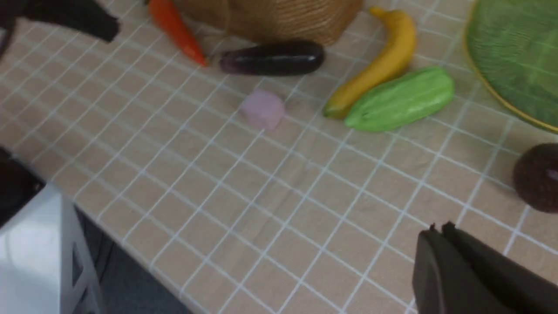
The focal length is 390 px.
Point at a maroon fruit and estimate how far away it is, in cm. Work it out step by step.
Position in the image: (539, 176)
Opposite edges: (535, 146), (535, 209)
Size in the image = 209 - 146 = 63 px
Real size ~ 5.8 cm
Depth = focal length * real size / size in the image = 390 * 5.8 / 63 = 35.9 cm
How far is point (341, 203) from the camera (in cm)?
42.9
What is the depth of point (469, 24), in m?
0.47
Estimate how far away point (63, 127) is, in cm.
55.3
